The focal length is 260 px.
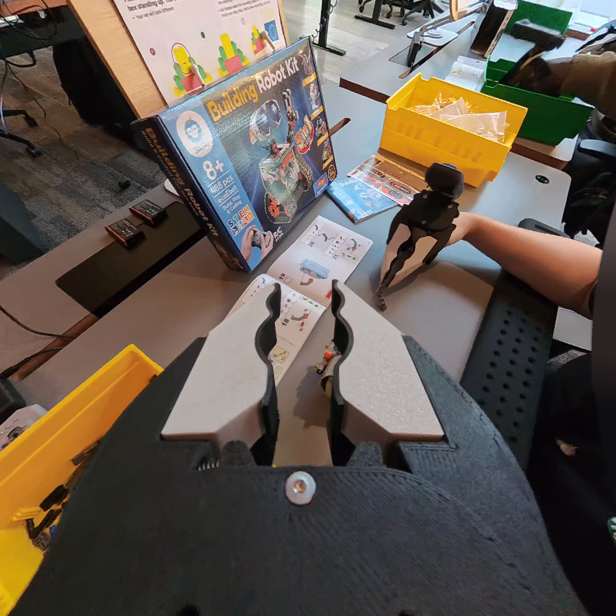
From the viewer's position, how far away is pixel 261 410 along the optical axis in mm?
70

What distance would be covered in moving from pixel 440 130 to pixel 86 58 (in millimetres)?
2010

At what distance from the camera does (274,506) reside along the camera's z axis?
0.048 m

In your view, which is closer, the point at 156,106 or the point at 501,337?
the point at 156,106

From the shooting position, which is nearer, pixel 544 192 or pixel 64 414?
pixel 64 414

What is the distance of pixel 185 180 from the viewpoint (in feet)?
1.050

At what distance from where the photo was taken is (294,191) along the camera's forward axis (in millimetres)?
464

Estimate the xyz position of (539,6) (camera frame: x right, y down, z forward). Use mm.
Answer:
(1015, -1320, 1133)

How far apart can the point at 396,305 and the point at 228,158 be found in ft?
1.104

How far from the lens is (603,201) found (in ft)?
2.893

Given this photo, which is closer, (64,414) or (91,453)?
(64,414)

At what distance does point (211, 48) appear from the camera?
0.365 metres

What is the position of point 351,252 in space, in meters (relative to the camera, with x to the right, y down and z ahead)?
(0.082, -0.105, 0.492)

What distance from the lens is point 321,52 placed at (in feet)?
9.303

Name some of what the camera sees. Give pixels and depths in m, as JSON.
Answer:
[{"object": "blue kit box", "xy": [253, 166], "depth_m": 0.380}, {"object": "grey table", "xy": [433, 316], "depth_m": 0.436}, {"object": "black perforated mat", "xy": [510, 366], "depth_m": 0.379}, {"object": "beam", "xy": [381, 300], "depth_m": 0.438}]

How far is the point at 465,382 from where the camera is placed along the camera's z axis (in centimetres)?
37.0

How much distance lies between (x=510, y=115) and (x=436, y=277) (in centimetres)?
51.3

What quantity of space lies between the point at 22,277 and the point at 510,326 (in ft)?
2.590
